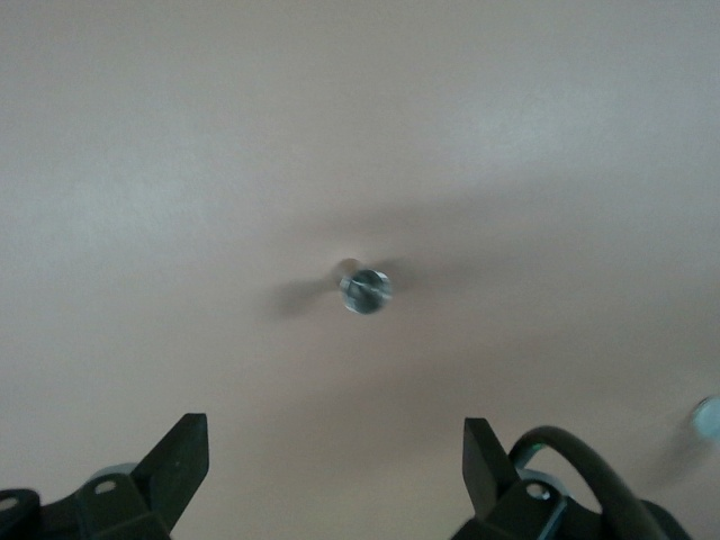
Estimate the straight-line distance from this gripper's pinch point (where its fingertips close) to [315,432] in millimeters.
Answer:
446

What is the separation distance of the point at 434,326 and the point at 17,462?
0.535 m

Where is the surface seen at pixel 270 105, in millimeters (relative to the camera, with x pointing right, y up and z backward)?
(-108, 198, -508)

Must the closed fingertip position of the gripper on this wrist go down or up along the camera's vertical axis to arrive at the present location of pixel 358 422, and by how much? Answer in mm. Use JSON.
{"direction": "down", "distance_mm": 138}

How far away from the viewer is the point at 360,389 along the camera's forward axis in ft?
1.917

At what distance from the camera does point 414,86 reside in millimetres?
537

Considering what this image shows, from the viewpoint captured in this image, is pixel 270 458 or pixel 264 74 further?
pixel 270 458

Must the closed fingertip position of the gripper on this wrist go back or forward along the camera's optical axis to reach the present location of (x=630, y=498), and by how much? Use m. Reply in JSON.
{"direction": "back", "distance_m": 0.065}

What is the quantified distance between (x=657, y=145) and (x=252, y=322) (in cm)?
61.3

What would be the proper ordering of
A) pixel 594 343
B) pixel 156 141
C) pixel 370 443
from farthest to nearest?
pixel 594 343, pixel 370 443, pixel 156 141

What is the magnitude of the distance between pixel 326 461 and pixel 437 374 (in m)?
0.192

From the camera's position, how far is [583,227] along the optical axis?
613mm

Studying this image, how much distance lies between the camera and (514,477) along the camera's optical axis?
0.114m

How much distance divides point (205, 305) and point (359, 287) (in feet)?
0.660

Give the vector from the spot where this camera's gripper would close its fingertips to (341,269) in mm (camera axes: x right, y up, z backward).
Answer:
(-17, 69, -390)

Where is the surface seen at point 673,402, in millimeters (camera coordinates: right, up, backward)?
(497, -204, -693)

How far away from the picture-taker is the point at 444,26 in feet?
1.747

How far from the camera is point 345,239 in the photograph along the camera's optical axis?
54.9 centimetres

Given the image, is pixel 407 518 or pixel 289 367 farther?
pixel 407 518

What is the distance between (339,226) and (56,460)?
0.444m

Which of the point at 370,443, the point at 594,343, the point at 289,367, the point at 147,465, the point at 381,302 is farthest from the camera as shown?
the point at 594,343

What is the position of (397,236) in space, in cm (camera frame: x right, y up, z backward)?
(4.4, 4.9, -56.2)

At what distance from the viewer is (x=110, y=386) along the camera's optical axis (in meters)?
0.521

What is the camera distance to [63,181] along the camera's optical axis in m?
0.478

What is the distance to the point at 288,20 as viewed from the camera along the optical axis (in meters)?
0.498

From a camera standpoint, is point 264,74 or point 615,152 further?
point 615,152

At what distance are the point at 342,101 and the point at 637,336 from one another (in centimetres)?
55.4
